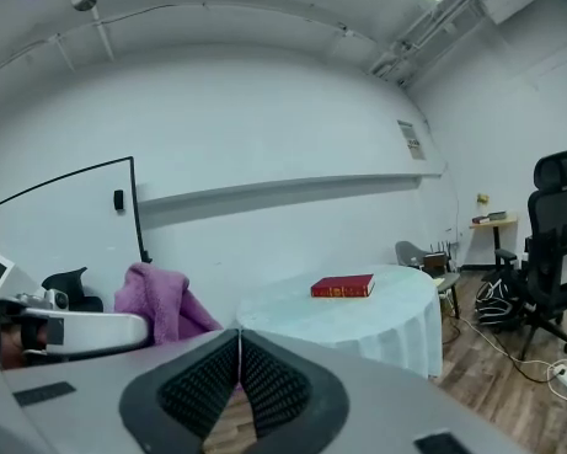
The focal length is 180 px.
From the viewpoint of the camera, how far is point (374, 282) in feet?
2.975

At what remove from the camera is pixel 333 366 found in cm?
7.3

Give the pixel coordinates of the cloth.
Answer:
[158, 299]

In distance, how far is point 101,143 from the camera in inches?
33.49

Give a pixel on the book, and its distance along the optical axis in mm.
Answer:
(342, 286), 812 mm

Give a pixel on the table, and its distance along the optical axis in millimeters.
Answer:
(391, 309), 587 millimeters

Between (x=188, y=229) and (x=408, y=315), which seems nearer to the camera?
(x=408, y=315)

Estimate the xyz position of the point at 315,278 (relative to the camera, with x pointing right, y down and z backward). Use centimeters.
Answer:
(22.0, 34.4, -124.0)

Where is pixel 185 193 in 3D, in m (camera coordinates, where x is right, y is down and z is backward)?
(-0.610, -0.216, -1.050)

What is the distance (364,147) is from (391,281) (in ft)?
4.528

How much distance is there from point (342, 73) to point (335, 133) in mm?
1074

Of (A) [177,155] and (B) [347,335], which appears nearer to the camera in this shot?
(B) [347,335]

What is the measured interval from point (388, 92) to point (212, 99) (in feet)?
7.976

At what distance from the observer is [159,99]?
3.460ft

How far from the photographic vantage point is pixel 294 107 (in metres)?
1.496

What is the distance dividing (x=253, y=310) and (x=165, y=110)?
1478mm

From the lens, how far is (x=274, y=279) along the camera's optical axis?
1356 mm

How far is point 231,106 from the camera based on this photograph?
1.269 m

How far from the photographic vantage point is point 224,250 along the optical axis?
4.063ft

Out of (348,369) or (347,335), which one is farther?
(347,335)
